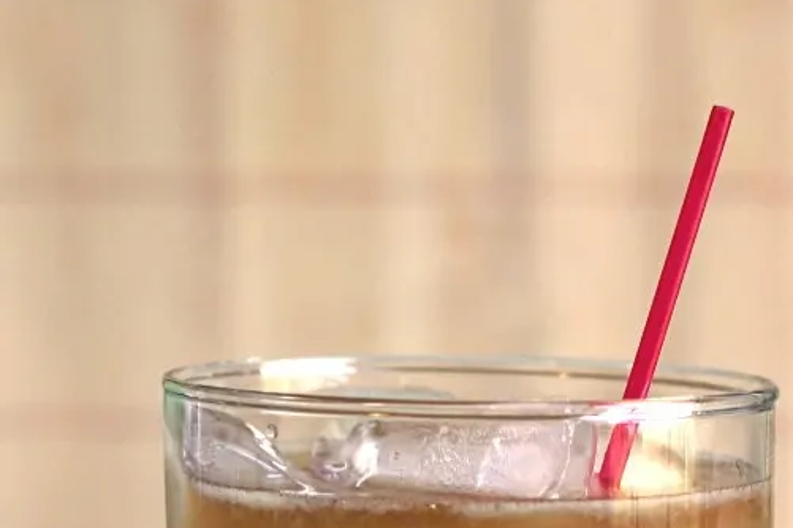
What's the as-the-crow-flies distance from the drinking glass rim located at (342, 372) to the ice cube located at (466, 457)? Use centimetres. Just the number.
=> 7.0
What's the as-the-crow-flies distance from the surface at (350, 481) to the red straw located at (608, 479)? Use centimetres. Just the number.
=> 3.4
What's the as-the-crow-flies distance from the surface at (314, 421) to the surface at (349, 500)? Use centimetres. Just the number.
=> 1.1
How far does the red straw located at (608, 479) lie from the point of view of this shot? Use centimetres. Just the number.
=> 38.7
